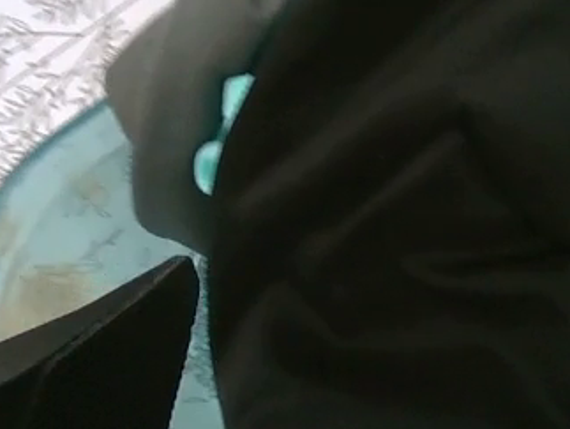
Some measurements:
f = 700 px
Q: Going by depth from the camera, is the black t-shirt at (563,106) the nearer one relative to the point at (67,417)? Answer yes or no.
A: no
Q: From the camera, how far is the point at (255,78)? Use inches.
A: 6.1 inches
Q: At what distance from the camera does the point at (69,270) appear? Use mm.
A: 288 millimeters
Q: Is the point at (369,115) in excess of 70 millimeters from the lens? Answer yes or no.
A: yes
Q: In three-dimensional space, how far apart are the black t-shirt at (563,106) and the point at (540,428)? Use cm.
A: 8.2 centimeters
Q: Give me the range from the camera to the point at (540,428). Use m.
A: 0.167 meters
